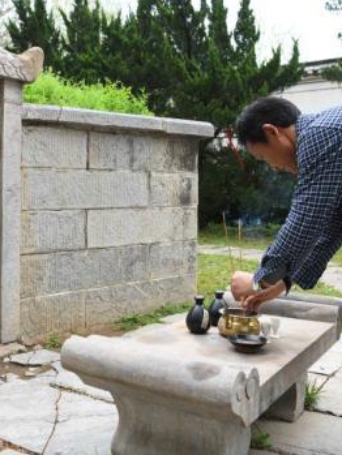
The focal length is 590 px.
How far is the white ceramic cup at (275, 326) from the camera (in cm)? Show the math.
Edge pixels: (276, 316), (275, 338)
Real size ≈ 10.8 cm
Apparent size = √((276 - 275)² + (338 - 316)²) = 22 px
Depth = focal length × real size / apparent size = 590 × 10.8 / 22 = 289.6 cm
